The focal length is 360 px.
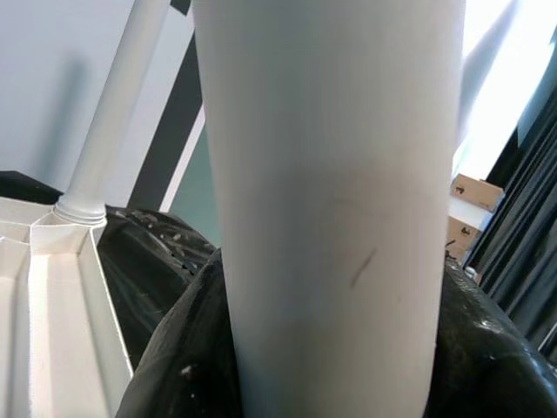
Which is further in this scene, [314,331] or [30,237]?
[30,237]

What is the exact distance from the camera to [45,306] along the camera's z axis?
0.31 metres

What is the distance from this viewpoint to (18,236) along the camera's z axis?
0.34 meters

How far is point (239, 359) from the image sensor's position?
6.1cm

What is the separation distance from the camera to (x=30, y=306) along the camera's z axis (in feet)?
0.96

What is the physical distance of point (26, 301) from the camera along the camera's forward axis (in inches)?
11.64

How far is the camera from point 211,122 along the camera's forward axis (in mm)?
63

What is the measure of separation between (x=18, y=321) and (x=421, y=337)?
1.095 feet

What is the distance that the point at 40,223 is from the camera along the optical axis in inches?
14.29

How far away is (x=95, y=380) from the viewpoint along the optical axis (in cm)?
26.8

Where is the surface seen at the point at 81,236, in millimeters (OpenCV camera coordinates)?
(-224, 30, 391)

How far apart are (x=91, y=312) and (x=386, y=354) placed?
33.1 centimetres

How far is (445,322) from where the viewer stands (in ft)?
0.20

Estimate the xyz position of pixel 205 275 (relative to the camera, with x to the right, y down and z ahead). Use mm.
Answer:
(-15, 13, 71)

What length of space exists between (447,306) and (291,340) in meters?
0.03

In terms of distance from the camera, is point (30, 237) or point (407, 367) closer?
point (407, 367)

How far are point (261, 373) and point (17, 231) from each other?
37.6 cm

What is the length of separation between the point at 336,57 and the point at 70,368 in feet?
1.01

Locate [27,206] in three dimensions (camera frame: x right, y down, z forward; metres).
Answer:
(-0.260, -0.003, 0.356)

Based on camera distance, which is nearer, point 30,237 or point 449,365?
point 449,365

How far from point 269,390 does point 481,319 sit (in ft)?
0.12
